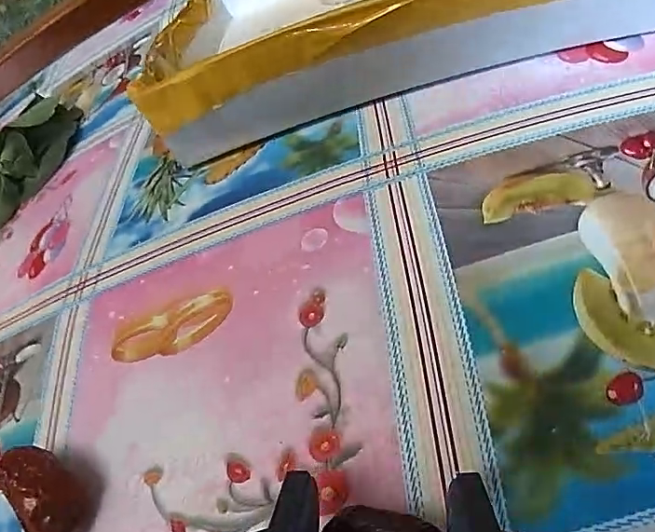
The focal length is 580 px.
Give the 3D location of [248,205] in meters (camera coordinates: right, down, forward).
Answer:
(-0.032, -0.025, 0.228)

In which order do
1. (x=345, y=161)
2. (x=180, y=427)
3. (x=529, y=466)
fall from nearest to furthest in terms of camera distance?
(x=529, y=466) → (x=180, y=427) → (x=345, y=161)

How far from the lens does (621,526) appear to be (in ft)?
0.335

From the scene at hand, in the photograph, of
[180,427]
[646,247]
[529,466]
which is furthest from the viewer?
[180,427]

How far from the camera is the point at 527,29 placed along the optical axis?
0.208m

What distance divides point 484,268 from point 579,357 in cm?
4.1

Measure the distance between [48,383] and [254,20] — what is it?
263mm

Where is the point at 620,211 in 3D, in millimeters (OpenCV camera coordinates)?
(87, -18, 155)

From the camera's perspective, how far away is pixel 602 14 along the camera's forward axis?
19.9 centimetres

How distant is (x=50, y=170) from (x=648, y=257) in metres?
0.356

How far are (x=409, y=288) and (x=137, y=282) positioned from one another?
11.8cm

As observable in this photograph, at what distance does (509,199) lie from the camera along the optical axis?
17.5cm

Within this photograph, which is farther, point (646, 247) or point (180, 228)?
point (180, 228)

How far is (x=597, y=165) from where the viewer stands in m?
0.169

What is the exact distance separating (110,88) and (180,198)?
224mm

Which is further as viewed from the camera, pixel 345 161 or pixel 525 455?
pixel 345 161

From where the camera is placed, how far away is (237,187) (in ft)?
0.793

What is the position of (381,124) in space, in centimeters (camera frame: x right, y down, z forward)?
(2.1, -5.8, 23.0)

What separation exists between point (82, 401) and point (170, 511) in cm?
6.9

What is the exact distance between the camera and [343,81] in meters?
0.229

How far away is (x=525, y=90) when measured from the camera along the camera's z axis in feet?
0.682

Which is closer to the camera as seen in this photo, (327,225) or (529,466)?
(529,466)

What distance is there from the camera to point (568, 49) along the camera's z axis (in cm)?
21.7
